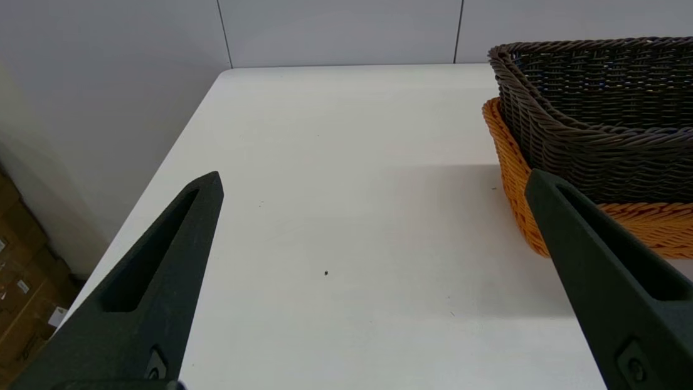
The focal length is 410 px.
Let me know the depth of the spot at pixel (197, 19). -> About 65.0 cm
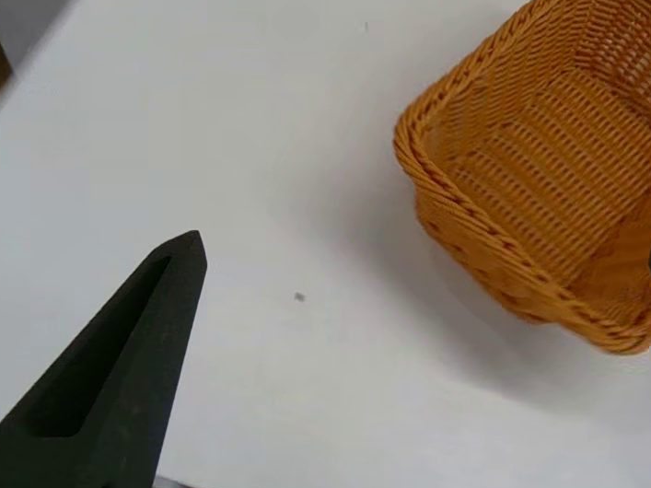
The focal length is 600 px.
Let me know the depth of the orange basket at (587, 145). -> About 46.7 cm
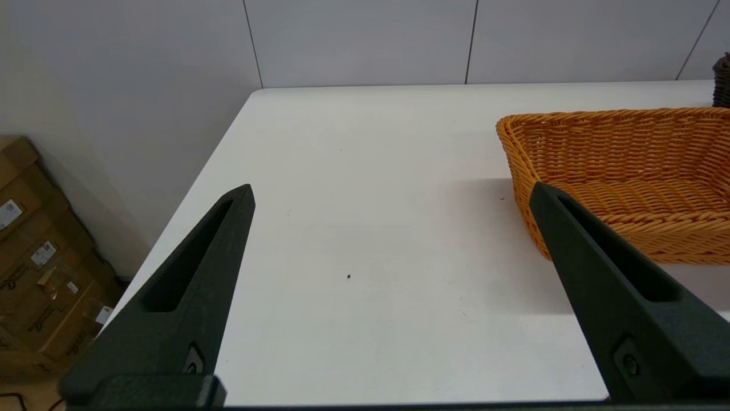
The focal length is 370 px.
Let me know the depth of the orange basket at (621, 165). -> About 44.2 cm
